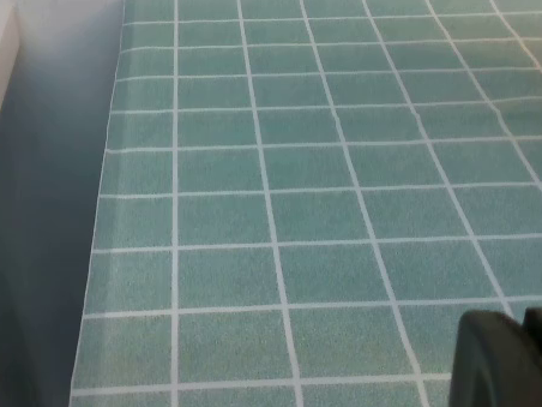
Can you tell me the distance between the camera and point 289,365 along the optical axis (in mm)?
319

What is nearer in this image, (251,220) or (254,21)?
(251,220)

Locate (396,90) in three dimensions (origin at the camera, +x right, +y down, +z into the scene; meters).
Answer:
(0.085, -0.077, 0.496)

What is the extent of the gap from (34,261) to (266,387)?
55.4cm

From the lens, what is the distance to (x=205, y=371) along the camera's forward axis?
1.033 ft

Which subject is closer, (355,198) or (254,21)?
(355,198)

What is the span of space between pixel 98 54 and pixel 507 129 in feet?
1.18

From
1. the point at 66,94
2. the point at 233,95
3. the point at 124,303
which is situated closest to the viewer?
the point at 124,303

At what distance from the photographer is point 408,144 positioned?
0.45 m

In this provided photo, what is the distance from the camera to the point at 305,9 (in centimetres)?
59.1

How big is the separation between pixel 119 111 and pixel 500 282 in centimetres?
26.0

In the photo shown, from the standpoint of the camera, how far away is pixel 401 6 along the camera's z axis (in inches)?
23.45

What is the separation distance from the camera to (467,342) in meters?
0.11

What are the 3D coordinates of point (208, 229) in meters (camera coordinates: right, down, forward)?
(-0.034, 0.014, 0.385)

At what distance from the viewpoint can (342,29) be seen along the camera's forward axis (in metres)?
0.56

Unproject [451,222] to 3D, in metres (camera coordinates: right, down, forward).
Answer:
(0.096, 0.010, 0.394)

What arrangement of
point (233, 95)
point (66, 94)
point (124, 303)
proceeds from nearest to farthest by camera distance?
point (124, 303), point (233, 95), point (66, 94)

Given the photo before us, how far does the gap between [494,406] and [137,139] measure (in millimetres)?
382

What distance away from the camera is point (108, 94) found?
0.67 meters

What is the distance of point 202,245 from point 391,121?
0.16 m

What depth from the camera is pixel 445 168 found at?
1.415ft

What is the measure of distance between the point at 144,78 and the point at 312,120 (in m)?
0.13

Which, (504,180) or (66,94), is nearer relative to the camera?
(504,180)
